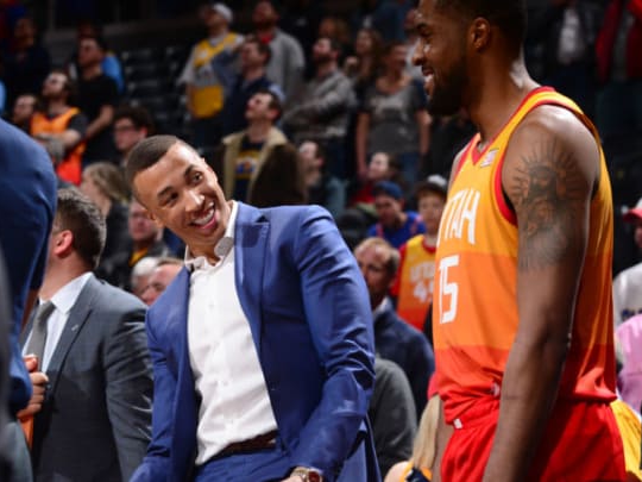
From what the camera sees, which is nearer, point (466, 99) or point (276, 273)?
point (466, 99)

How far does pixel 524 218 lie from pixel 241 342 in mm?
1216

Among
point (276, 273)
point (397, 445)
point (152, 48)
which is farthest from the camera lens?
point (152, 48)

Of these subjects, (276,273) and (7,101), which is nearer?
(276,273)

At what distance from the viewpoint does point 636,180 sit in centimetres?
1013

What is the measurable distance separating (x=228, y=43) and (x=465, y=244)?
10682 millimetres

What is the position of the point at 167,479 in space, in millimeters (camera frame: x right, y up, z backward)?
(-435, -672, -3653)

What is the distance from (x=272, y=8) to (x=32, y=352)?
29.3 feet

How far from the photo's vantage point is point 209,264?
12.6 ft

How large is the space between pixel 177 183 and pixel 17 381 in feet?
4.34

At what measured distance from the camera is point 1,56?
14.7m

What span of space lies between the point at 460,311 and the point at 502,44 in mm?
603

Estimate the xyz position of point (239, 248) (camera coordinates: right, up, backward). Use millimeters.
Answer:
(-236, -21, -3743)

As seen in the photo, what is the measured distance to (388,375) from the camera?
19.3 ft

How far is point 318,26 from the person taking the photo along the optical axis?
13402 millimetres

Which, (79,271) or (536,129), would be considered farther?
(79,271)

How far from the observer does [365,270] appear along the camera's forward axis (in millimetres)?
7242

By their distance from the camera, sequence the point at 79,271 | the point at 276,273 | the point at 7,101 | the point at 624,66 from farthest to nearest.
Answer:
the point at 7,101, the point at 624,66, the point at 79,271, the point at 276,273

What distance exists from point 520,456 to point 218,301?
1351 mm

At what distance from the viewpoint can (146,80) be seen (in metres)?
16.2

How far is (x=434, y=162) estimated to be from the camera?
11.1m

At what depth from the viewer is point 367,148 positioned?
1213 centimetres

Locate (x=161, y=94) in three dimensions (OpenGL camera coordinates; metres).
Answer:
(-1.95, 1.79, -15.79)
